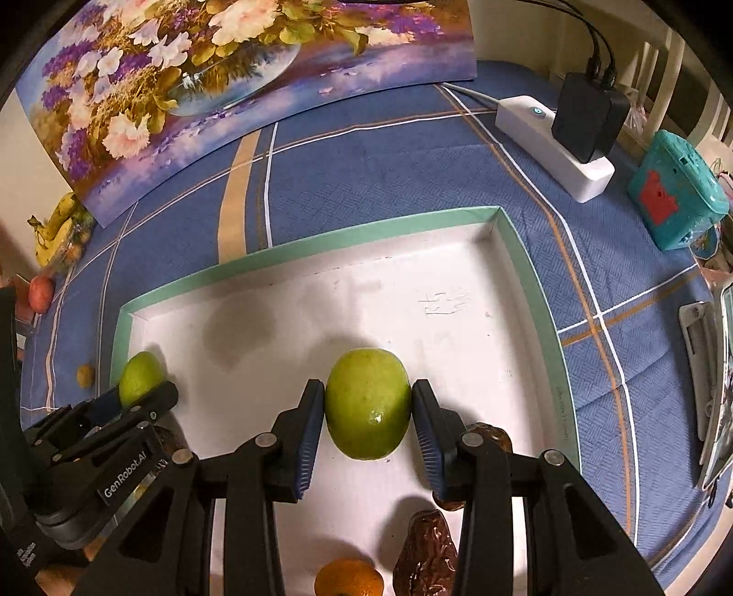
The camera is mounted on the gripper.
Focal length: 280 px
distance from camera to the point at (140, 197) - 11.1 inches
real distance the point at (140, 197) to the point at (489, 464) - 18.4 inches
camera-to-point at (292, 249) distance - 6.1 inches
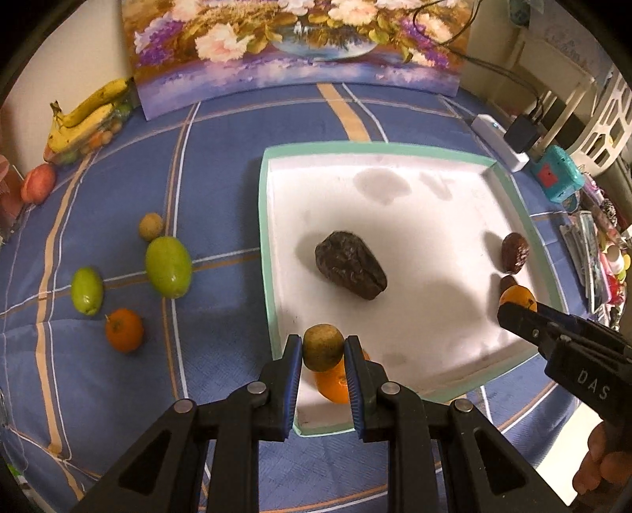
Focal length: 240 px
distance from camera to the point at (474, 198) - 9.3 inches
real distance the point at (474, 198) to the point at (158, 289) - 13.1 inches
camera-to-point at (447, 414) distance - 2.5 inches
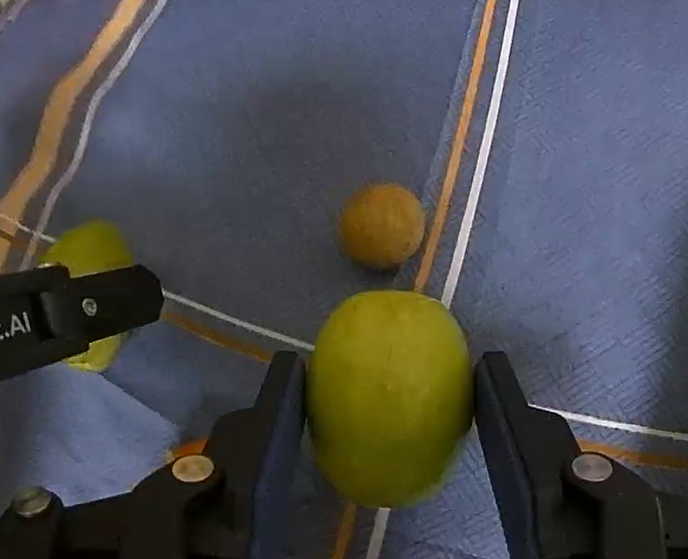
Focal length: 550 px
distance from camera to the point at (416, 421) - 4.3 inches
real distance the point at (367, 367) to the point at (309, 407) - 0.7 inches
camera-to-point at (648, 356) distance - 5.3 inches
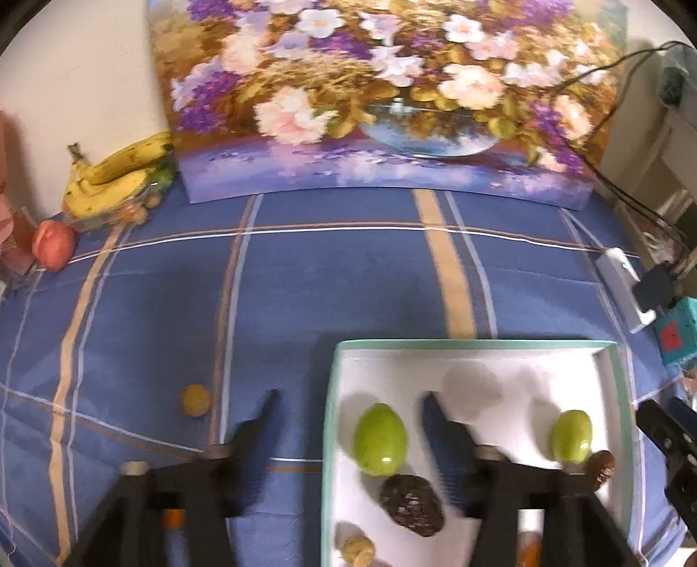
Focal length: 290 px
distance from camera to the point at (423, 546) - 5.7 inches
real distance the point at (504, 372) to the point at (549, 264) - 6.5 inches
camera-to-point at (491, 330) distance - 9.5 inches
